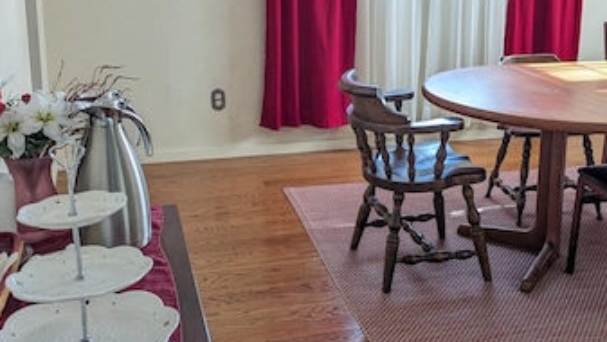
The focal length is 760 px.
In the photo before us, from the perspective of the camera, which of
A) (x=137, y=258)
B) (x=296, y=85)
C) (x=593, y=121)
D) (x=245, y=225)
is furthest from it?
(x=296, y=85)

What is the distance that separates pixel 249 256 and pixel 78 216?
1999 millimetres

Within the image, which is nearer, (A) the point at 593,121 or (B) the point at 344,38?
(A) the point at 593,121

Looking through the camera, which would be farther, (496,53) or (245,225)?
(496,53)

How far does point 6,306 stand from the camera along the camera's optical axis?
134 centimetres

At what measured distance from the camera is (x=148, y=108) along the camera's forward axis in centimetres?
445

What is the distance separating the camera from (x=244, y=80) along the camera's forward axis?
14.9ft

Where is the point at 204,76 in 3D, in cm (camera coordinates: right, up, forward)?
(-57, 55, 448)

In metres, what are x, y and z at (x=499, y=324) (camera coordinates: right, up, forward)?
(0.67, -0.52, 2.58)

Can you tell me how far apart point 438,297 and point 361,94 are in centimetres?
81

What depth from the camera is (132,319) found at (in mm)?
1284

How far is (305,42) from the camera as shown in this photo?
14.6 ft

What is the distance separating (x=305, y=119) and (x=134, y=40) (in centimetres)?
108

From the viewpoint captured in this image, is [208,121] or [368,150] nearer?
[368,150]

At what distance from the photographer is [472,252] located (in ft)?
9.82

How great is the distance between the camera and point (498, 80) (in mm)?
3135

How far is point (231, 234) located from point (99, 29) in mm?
1553

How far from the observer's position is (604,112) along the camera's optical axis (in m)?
2.56

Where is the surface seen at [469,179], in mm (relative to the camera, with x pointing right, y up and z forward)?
(605, -30, 2752)

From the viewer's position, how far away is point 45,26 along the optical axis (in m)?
4.17

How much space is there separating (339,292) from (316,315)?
0.63 feet

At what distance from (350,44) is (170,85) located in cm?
107

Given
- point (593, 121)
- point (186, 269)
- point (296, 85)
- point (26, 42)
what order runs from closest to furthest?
1. point (186, 269)
2. point (593, 121)
3. point (26, 42)
4. point (296, 85)
